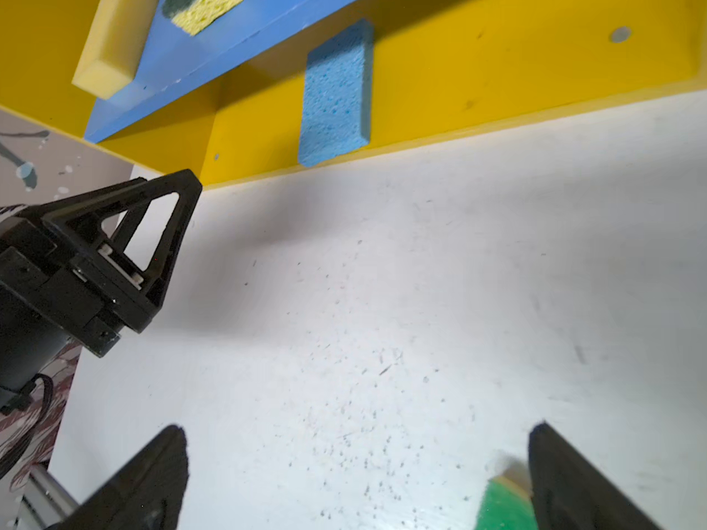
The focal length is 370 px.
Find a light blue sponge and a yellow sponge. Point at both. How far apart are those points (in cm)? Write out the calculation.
Light blue sponge: at (335, 121), depth ≈ 32.9 cm
Yellow sponge: at (113, 48), depth ≈ 31.9 cm
Offset in the image plane ≈ 19.8 cm
Depth offset = 32.9 - 31.9 = 1.0 cm
Total distance = √(offset in the image plane² + depth offset²) = √(19.8² + 1.0²) = 19.8 cm
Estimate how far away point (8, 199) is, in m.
0.623
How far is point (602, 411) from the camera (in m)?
0.183
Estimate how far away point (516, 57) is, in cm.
25.1
